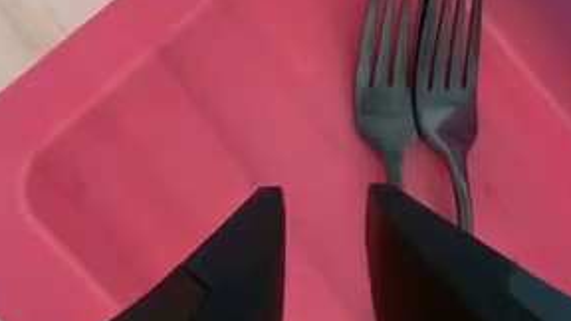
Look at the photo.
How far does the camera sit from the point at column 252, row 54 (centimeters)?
roughly 22.3 cm
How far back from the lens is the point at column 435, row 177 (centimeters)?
roughly 23.6 cm
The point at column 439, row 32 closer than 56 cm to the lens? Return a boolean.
true
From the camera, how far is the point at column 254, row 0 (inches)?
roughly 8.8 in
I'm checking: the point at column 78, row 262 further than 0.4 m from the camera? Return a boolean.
false
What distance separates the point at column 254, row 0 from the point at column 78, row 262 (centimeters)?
roughly 10.6 cm
